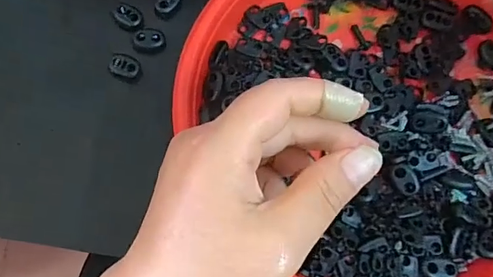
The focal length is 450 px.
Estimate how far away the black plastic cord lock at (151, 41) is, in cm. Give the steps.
Opposite edges: (132, 41), (166, 41)
True span ≈ 2.3 cm
Span in pixels = 166 - 132 = 34 px
Distance = focal length * true span / span in pixels = 450 * 2.3 / 34 = 30.4 cm
